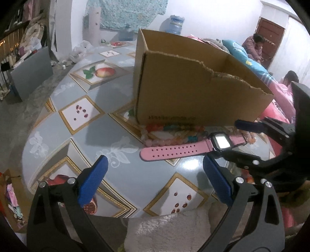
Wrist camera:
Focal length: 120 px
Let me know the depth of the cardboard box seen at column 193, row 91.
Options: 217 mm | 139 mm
139 mm
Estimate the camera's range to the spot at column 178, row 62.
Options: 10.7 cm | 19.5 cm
10.7 cm
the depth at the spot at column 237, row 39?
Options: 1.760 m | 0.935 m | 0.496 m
1.760 m
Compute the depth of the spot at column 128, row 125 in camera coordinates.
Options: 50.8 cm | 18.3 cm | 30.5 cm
18.3 cm
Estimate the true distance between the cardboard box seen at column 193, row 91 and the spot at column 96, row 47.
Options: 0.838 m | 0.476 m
0.476 m
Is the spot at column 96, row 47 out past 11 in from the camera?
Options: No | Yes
Yes
